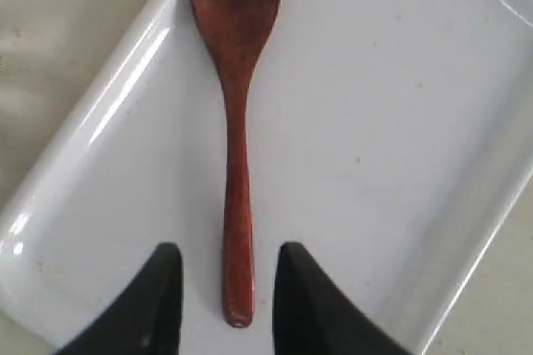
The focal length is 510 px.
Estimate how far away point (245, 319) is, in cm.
23.8
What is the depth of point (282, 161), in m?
0.245
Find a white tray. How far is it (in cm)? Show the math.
Location: (411, 86)
Endpoints: (119, 45), (463, 283)
Apparent span = sqrt((463 - 119)**2 + (283 - 45)**2) = 418 px
Actual span ~ 19.4 cm
Distance = focal length * actual span / apparent span = 510 * 19.4 / 418 = 23.7 cm
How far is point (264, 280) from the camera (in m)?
0.244
